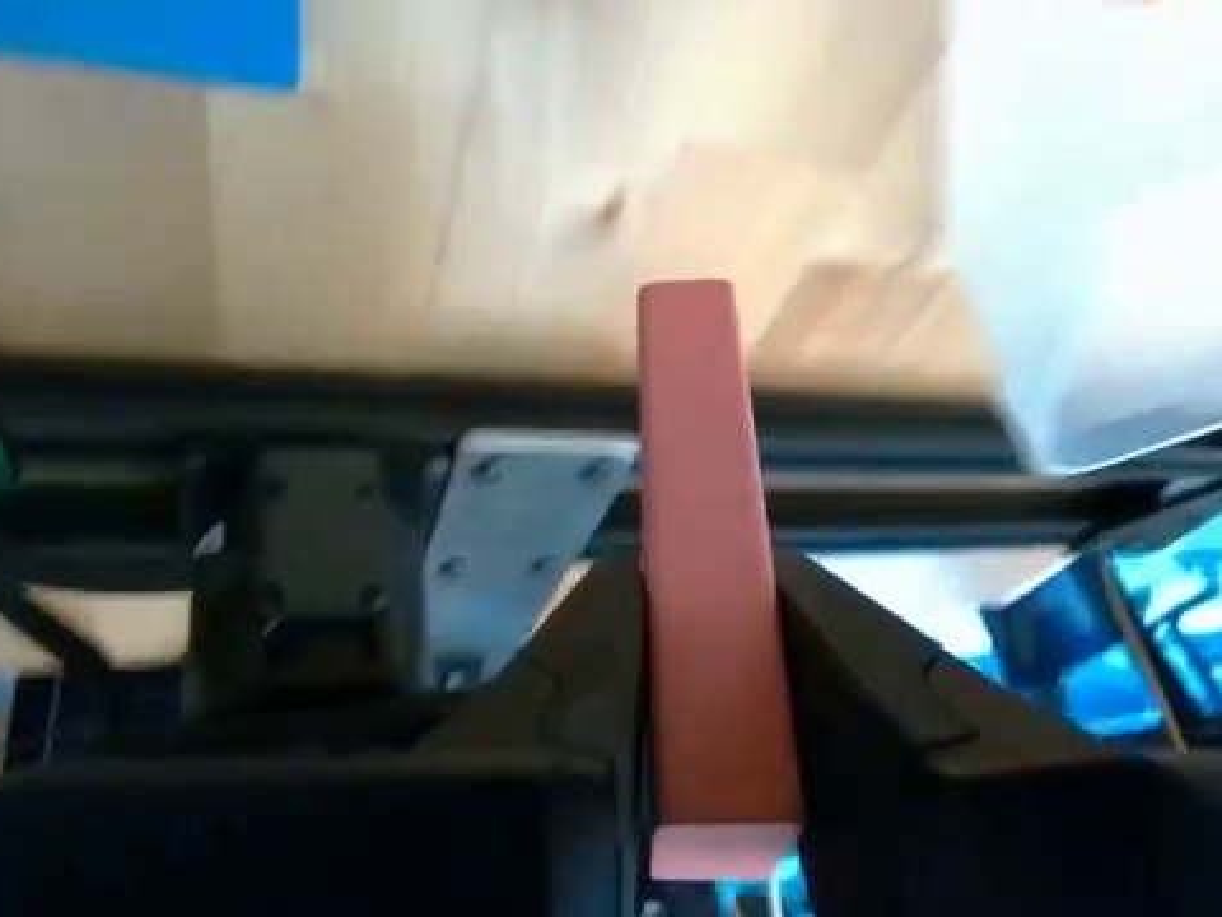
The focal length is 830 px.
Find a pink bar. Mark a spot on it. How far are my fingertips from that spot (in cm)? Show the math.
Where the fingertips would meet: pixel (694, 597), depth ≈ 10.9 cm
Pink bar: pixel (724, 729), depth ≈ 8.3 cm
Forward = object depth - fingertip depth = 8.3 - 10.9 = -2.6 cm
Right of the fingertips ≈ 0.0 cm
Down from the fingertips ≈ 0.9 cm
Straight-line distance = √(forward² + right² + down²) = √((-2.6)² + 0.0² + 0.9²) = 2.8 cm
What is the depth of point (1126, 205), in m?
0.220
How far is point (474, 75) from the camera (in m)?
0.154
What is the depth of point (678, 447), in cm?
10.5
